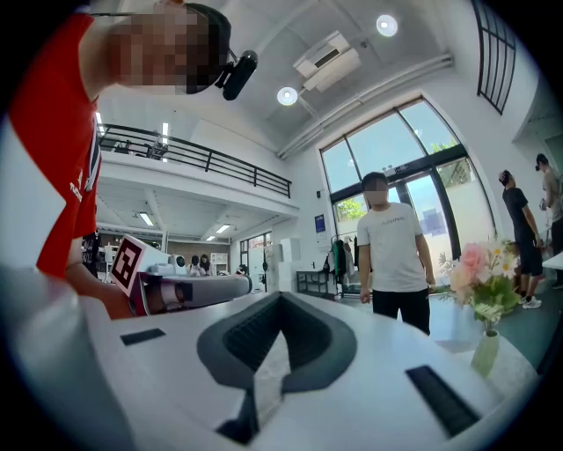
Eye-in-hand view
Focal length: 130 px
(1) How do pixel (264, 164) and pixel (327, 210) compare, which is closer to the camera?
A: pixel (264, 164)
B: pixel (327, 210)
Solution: B: pixel (327, 210)
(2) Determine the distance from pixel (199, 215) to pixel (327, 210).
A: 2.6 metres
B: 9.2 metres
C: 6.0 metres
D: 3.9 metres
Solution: D: 3.9 metres
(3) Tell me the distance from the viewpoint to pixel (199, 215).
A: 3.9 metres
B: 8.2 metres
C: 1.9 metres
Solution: A: 3.9 metres
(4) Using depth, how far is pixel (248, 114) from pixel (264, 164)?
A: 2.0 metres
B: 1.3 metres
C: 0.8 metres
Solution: A: 2.0 metres
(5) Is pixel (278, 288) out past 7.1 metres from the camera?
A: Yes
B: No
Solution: B: No
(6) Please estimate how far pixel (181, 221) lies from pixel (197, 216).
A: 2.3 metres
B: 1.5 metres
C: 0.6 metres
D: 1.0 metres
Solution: D: 1.0 metres
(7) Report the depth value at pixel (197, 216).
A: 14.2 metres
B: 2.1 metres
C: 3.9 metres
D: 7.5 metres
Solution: C: 3.9 metres
